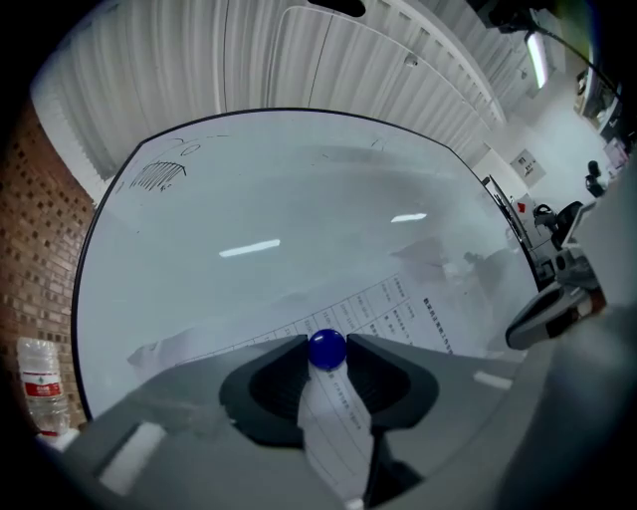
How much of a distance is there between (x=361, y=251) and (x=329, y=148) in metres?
0.190

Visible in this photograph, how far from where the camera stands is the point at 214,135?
193 mm

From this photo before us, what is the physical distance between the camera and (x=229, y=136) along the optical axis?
196mm

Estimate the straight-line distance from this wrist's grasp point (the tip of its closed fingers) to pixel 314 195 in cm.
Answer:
13.6

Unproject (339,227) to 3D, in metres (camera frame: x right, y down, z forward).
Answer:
(0.019, -0.030, 0.153)

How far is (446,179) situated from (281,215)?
40.5 cm

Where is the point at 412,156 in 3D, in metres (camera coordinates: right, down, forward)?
(0.218, -0.238, 0.287)

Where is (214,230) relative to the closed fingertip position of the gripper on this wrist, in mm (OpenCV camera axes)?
(-112, -78, 17)

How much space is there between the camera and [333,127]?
269mm

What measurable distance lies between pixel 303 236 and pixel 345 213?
57mm

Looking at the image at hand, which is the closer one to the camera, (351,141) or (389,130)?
(351,141)

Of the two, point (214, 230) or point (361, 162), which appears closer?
point (214, 230)

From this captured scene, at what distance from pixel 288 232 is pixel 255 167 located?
0.111m

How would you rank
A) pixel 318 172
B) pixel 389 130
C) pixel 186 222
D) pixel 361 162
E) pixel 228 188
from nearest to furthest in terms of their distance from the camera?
pixel 186 222
pixel 228 188
pixel 318 172
pixel 361 162
pixel 389 130

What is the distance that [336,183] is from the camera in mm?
182

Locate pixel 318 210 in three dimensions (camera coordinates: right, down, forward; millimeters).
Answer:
(-2, -49, 157)

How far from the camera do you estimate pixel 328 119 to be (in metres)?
0.289

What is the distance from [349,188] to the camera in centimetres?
18.2

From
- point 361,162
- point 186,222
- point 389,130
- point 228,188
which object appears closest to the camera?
point 186,222

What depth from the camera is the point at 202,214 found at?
13.0 centimetres

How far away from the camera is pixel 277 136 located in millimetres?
211

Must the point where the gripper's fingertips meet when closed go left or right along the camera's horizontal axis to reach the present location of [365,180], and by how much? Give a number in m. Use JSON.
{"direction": "right", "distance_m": 0.056}

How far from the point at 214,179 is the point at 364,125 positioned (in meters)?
0.395

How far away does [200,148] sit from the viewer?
6.82 inches

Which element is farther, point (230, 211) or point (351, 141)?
point (351, 141)
